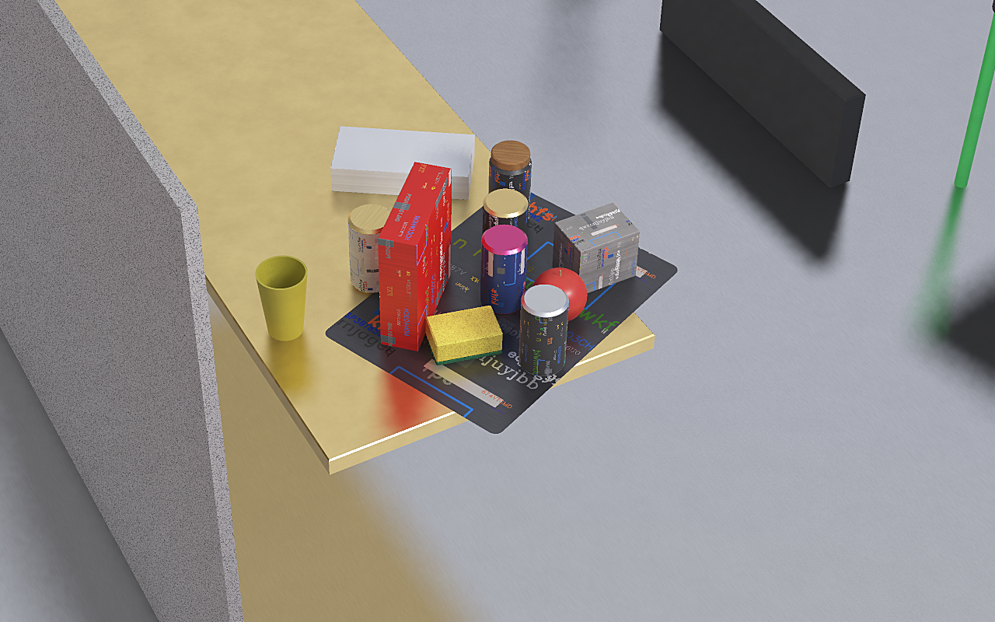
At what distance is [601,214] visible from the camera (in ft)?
9.22

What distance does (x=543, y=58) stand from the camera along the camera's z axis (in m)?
4.36

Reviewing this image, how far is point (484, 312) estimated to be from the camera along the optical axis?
2720mm

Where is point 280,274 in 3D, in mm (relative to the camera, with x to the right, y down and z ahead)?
(-309, -51, 2715)

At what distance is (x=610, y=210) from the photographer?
281.8 centimetres

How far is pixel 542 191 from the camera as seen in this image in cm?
400.5

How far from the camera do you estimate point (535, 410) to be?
3.53m

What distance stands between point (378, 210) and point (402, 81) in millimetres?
500

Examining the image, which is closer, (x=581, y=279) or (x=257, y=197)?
(x=581, y=279)

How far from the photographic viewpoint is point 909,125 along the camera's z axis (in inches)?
165.36

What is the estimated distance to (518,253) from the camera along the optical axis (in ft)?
8.86

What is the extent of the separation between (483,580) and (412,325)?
0.71 m

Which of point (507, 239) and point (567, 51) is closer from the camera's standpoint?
point (507, 239)

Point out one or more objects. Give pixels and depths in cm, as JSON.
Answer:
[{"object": "cup", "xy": [283, 295], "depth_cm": 265.5}]

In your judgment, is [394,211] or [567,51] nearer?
[394,211]

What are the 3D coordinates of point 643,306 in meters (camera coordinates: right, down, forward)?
(0.286, -0.008, 3.749)

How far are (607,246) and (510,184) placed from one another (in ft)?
0.60

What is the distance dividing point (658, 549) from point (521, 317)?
2.658 ft
